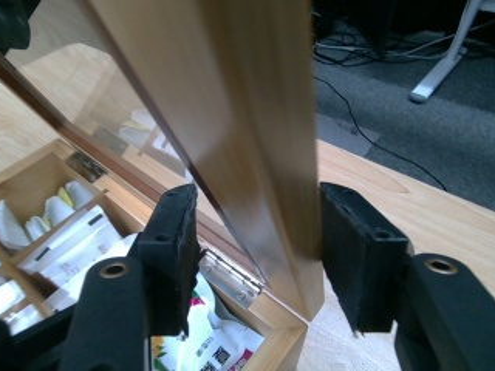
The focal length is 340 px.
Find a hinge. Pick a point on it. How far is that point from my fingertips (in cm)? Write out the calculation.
Where the fingertips would meet: at (256, 205), depth ≈ 11.2 cm
Hinge: at (229, 277), depth ≈ 17.6 cm
Forward = object depth - fingertip depth = 17.6 - 11.2 = 6.4 cm
Right of the fingertips ≈ -0.9 cm
Down from the fingertips ≈ 4.2 cm
Straight-line distance = √(forward² + right² + down²) = √(6.4² + (-0.9)² + 4.2²) = 7.7 cm
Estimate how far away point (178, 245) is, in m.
0.073
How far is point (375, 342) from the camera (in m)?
0.216
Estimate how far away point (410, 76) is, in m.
1.547
